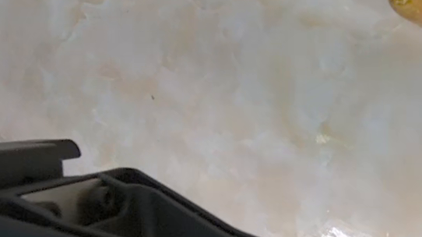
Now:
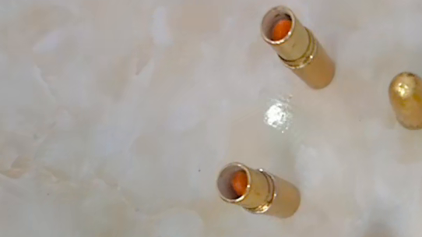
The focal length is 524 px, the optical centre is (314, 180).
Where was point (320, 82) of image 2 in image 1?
out of view
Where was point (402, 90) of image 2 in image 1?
out of view
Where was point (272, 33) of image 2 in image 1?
out of view
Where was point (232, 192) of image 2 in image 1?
out of view
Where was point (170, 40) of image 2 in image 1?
out of view
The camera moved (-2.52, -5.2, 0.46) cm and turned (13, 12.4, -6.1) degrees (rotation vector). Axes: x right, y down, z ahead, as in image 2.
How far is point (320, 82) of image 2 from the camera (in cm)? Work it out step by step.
Same point in image 1: out of view, so can't triangulate
Estimated depth ≈ 26.9 cm
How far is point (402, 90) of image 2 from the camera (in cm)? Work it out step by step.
Same point in image 1: out of view, so can't triangulate
Estimated depth ≈ 22.7 cm
